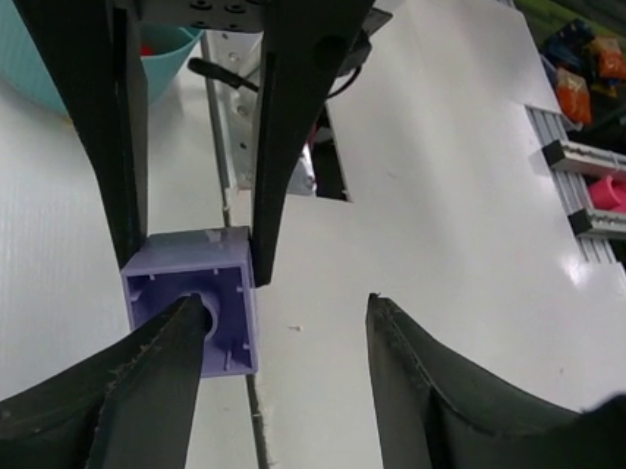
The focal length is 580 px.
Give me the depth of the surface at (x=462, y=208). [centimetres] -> Depth: 64.5 centimetres.
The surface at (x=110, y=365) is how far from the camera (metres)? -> It's roughly 0.097 metres from the lens.
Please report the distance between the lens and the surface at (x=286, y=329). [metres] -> Depth: 0.449 metres.
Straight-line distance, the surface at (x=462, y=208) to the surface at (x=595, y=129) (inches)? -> Around 101.4 inches.
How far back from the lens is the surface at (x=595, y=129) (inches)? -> The camera is 112.2 inches from the surface at (x=595, y=129).
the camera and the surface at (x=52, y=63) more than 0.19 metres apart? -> no
